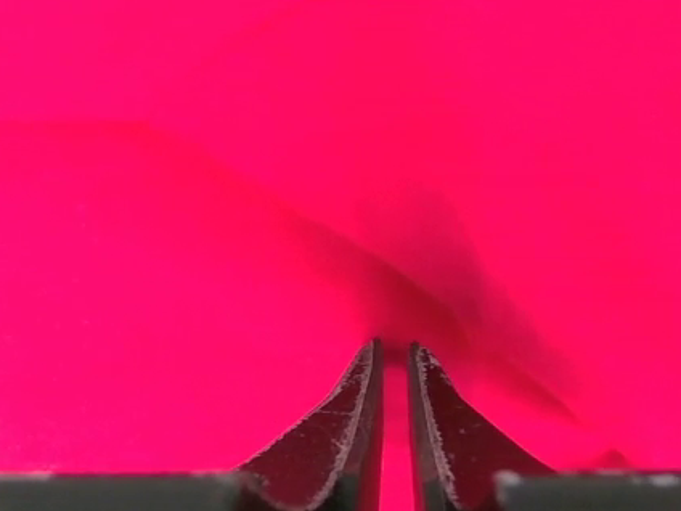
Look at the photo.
Find the real distance, not the image one, between the surface at (172, 138) and the surface at (485, 0).
1: 28.2cm
2: 7.9cm
3: 18.5cm
4: 12.1cm

2: 7.9cm

What's the depth to the surface at (69, 355)?
1: 34.8cm
2: 16.4cm

2: 16.4cm

camera to the surface at (172, 138) distance pls
1: 10.6cm
2: 15.2cm

2: 15.2cm

